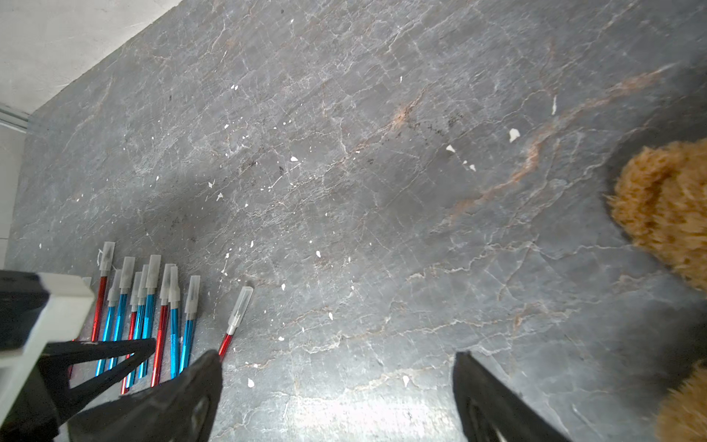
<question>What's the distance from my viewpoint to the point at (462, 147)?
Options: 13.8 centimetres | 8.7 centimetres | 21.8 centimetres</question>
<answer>21.8 centimetres</answer>
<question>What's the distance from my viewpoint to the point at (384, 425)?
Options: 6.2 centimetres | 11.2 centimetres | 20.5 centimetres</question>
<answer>20.5 centimetres</answer>
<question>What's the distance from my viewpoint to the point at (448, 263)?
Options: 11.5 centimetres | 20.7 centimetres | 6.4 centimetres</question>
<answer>20.7 centimetres</answer>
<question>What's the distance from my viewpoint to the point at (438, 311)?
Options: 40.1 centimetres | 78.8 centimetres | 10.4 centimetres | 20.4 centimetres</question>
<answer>20.4 centimetres</answer>
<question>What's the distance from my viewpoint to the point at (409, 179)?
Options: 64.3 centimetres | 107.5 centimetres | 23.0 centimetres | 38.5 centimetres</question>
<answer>23.0 centimetres</answer>
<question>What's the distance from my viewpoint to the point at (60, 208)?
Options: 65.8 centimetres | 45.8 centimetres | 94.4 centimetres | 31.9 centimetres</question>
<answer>45.8 centimetres</answer>
